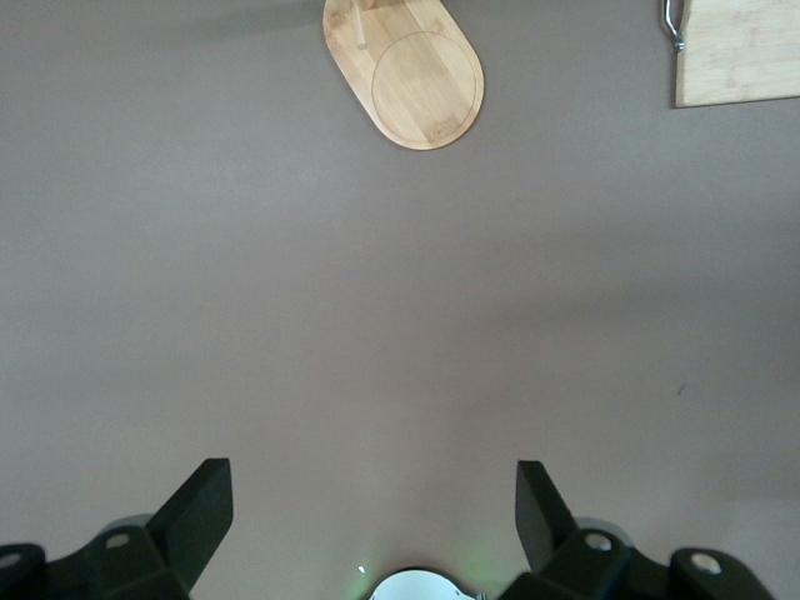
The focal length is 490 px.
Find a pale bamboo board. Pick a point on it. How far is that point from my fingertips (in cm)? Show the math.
Where the fingertips would meet: at (373, 488), depth ≈ 16.4 cm
Pale bamboo board: at (415, 74), depth ≈ 55.6 cm
Ahead = object depth - fingertip depth = 55.6 - 16.4 = 39.2 cm
Right of the fingertips ≈ 2.4 cm
Down from the fingertips ≈ -32.9 cm
Straight-line distance = √(ahead² + right² + down²) = √(39.2² + 2.4² + (-32.9)²) = 51.2 cm
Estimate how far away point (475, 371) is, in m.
0.642
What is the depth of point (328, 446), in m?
0.679
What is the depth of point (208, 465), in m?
0.144
